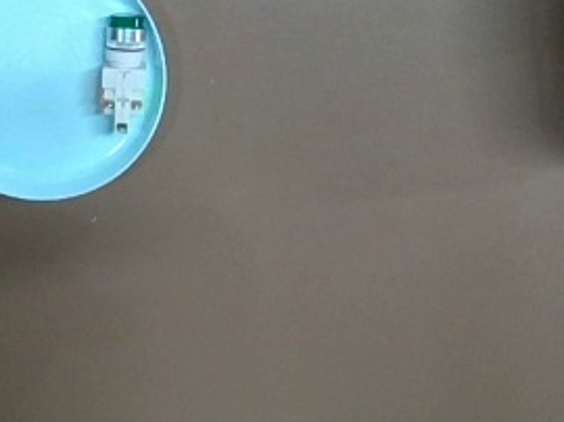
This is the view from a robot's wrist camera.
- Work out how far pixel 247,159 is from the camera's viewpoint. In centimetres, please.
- 61.0 cm
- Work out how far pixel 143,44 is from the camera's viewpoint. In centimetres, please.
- 54.5 cm
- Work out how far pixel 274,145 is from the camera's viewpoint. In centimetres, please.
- 60.9 cm
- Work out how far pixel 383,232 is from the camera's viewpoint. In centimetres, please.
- 64.5 cm
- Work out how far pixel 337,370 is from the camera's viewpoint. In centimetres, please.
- 68.5 cm
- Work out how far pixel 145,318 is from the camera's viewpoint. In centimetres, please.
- 64.8 cm
